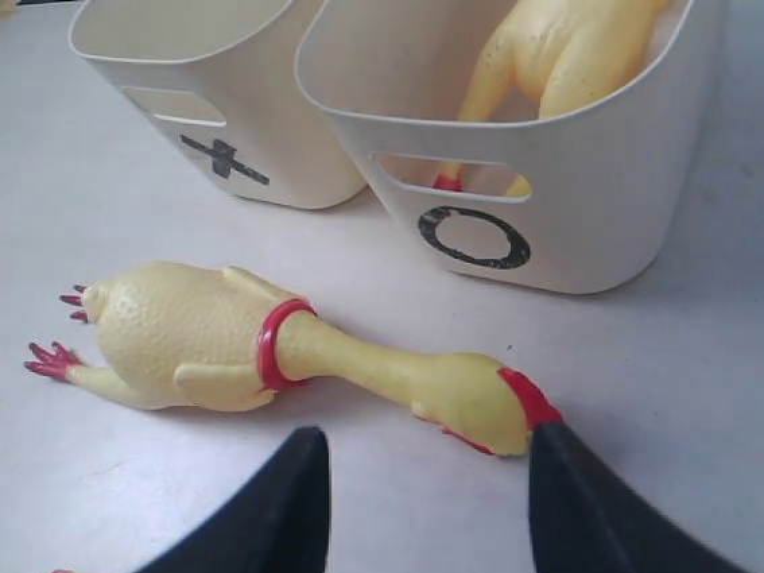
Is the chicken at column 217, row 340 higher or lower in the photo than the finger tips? higher
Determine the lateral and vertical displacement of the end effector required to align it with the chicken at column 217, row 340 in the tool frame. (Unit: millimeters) left by 111, down by 76
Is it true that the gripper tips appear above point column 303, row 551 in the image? yes
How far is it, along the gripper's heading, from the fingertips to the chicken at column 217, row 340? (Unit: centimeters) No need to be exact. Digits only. 23
